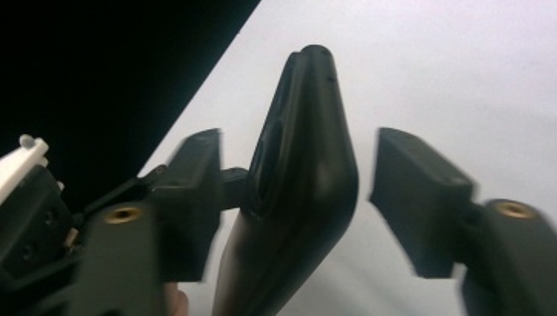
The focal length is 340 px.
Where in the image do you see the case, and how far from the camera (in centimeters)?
(306, 168), 8.9 centimeters

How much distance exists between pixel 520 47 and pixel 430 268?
0.230 meters

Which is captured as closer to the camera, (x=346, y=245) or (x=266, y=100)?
(x=346, y=245)

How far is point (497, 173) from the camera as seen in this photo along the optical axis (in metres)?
0.207

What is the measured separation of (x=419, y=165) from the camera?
0.083 metres

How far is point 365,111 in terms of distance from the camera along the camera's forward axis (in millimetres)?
295

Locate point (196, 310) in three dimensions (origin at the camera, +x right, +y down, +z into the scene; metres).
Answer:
(-0.075, 0.139, 0.303)

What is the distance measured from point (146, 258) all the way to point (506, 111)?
0.798 feet

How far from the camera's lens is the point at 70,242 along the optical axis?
170 mm

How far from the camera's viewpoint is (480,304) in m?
0.068

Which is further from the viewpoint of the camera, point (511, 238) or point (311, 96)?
point (311, 96)

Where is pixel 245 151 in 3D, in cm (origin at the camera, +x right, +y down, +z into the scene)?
(-3.7, -0.7, 37.1)

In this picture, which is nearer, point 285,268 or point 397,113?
point 285,268

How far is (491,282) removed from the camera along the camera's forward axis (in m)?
0.063

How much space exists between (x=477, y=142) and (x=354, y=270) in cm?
12.0

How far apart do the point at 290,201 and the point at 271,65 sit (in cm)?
35.0

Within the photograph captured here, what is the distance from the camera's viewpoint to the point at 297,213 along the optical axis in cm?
8.8

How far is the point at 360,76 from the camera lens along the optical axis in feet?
1.046
